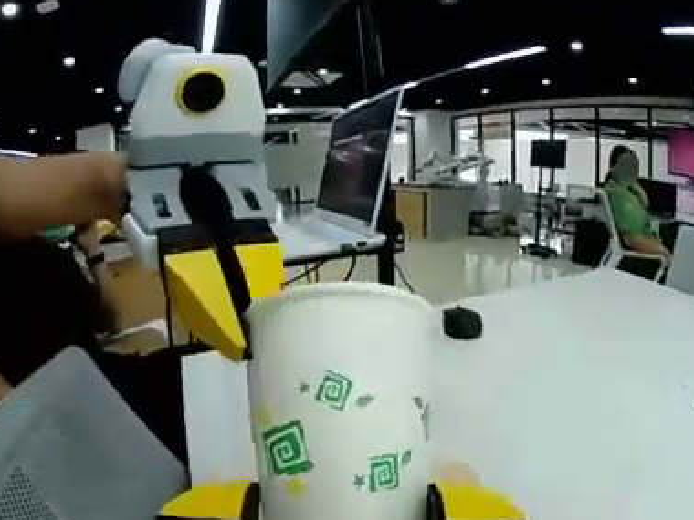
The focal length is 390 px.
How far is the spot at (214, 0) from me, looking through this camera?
approximately 253.0 centimetres
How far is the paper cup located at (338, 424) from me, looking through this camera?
approximately 9.8 centimetres
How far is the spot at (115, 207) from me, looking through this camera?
approximately 24.3 centimetres
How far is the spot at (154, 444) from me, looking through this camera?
approximately 30.0 centimetres
